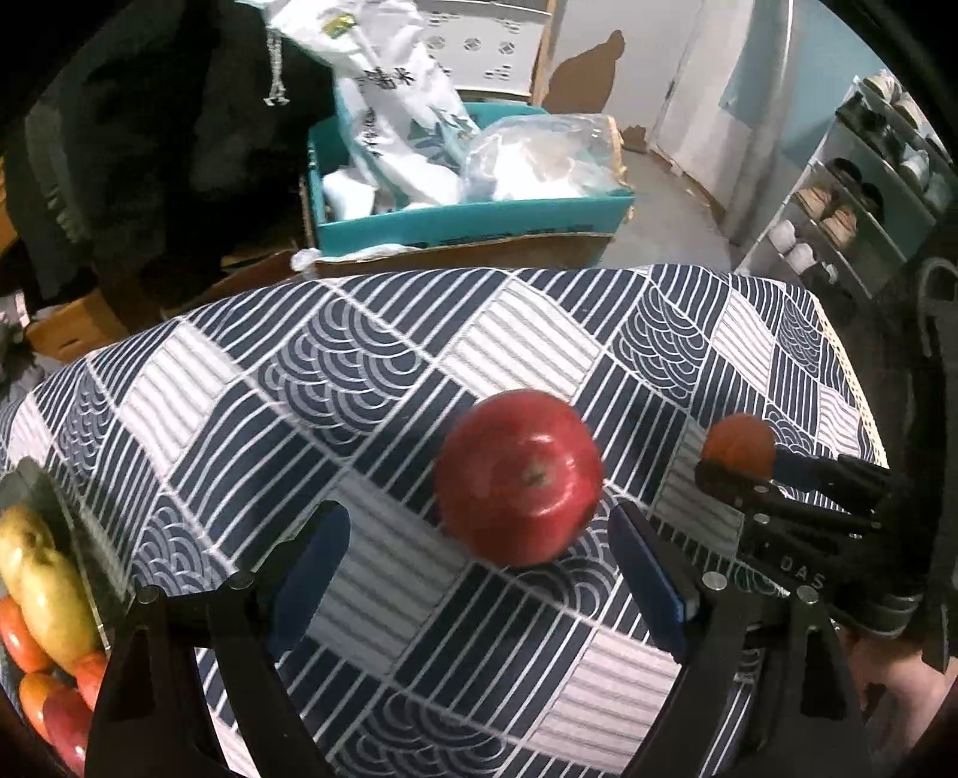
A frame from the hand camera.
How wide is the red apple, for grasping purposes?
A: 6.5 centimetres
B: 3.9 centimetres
A
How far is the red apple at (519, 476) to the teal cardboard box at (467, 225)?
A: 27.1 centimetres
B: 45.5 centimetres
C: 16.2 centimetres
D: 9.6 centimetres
A
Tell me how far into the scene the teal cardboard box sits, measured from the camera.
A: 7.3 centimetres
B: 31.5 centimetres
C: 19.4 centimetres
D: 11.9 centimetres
B
